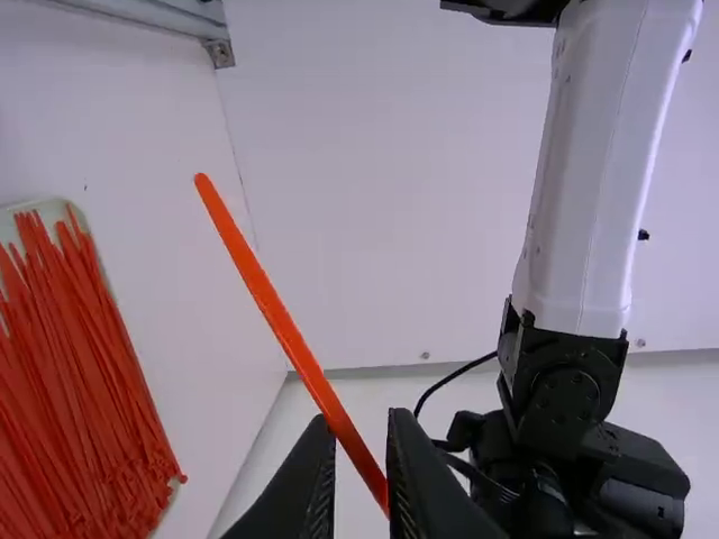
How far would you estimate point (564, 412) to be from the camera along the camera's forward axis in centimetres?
24.7

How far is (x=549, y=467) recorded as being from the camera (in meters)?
0.26

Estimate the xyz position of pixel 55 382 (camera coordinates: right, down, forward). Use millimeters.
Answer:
(-270, 95, 386)

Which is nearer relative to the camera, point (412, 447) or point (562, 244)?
point (412, 447)

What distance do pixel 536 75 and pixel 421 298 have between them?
0.43 metres

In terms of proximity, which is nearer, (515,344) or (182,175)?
(515,344)

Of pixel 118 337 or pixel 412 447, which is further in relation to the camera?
pixel 118 337

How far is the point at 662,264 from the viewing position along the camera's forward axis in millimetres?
791

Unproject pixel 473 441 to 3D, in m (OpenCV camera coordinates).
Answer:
(0.078, 0.116, 0.305)

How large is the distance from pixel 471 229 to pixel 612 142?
592 millimetres

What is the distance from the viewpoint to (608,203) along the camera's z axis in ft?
0.74

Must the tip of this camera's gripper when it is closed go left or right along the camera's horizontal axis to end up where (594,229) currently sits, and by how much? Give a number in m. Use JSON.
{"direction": "right", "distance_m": 0.122}

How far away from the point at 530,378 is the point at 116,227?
1.469 feet

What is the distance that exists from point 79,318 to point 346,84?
1.757 ft

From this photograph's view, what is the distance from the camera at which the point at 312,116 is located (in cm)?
75.5

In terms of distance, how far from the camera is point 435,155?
29.95 inches

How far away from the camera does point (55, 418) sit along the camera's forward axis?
1.251 ft

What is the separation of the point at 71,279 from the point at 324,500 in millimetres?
437

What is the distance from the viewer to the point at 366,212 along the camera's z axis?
811 mm

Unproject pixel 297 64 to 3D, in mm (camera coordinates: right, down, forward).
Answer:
(-106, -348, 726)

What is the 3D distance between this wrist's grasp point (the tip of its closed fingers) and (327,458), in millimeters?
23

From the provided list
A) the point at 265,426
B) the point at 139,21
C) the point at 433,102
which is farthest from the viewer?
the point at 265,426

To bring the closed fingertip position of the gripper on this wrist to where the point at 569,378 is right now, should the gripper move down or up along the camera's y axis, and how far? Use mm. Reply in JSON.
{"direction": "down", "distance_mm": 23}

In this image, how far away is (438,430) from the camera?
0.79m

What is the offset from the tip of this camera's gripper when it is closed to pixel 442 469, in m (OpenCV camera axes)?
(0.012, -0.005, -0.028)

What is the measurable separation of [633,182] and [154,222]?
51.5 centimetres

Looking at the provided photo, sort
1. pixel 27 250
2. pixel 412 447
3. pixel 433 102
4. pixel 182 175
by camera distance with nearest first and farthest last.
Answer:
pixel 412 447, pixel 27 250, pixel 182 175, pixel 433 102
